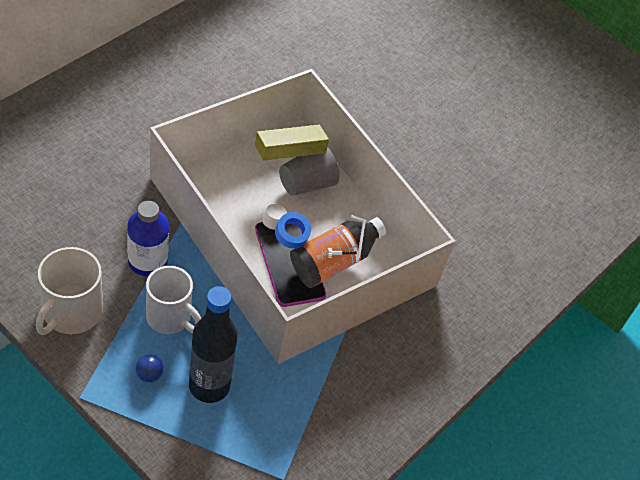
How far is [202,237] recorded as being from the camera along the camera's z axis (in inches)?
64.71

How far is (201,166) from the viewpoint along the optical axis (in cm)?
177.5

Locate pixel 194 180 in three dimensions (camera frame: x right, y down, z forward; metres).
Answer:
(-0.206, -0.098, 1.756)

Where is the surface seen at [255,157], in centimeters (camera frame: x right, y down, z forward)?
(-10.9, -13.9, 180.3)

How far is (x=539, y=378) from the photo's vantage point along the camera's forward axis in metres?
2.486

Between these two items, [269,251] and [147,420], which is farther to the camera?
[269,251]

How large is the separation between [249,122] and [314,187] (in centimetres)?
16.4

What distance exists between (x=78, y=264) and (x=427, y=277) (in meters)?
0.527

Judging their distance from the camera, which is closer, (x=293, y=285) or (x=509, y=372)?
(x=293, y=285)

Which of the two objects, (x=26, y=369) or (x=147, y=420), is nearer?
(x=147, y=420)

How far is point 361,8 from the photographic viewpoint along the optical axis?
2.073 m

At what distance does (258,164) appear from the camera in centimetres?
179.5

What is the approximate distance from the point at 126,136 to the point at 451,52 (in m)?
0.647

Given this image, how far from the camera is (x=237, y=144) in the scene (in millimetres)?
1815

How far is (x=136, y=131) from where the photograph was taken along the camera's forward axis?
1.809 m

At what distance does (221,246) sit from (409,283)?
291mm

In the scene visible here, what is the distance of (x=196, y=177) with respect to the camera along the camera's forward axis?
1760mm

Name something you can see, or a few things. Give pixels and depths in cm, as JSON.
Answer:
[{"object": "cap", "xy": [273, 215], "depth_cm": 168.7}]
